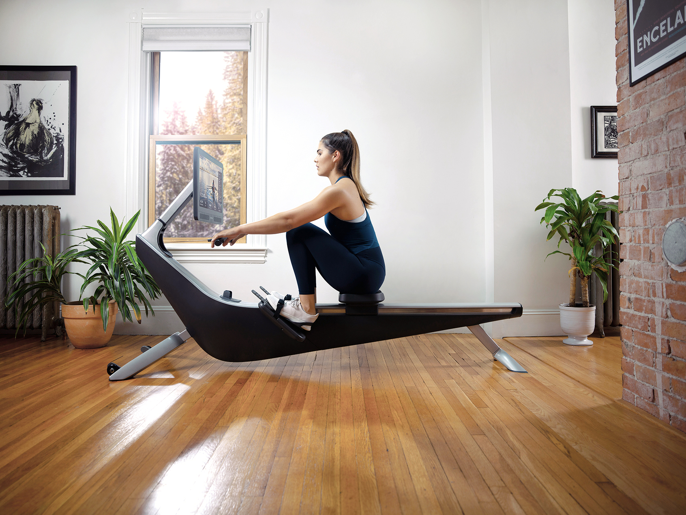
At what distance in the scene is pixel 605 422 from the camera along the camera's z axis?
136 cm

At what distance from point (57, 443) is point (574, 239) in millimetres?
2959

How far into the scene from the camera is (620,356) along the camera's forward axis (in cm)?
234

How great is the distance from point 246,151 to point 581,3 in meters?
3.03

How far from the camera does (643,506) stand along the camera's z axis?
0.89 meters

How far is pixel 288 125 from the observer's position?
3.04 meters

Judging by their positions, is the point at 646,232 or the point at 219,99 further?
the point at 219,99

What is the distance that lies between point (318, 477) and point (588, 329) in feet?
7.63

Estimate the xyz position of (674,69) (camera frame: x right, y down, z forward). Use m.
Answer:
(1.13, -0.64, 1.29)

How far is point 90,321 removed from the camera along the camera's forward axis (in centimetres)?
254

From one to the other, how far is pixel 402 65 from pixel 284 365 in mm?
2407

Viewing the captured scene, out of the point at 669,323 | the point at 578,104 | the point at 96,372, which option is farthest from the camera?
the point at 578,104

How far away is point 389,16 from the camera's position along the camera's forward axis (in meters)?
3.03

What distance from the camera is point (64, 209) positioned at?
306cm

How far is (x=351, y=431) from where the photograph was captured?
1.33 m

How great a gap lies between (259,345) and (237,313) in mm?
193

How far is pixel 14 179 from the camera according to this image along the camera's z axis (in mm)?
3050

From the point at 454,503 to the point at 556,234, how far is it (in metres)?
2.52

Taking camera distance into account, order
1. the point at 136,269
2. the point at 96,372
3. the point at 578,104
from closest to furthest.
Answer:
the point at 96,372 < the point at 136,269 < the point at 578,104

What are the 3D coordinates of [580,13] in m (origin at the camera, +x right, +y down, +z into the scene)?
(1.97, -2.02, 3.17)

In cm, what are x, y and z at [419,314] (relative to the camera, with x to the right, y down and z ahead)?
(37, 28, 188)

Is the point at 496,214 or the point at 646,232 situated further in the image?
the point at 496,214
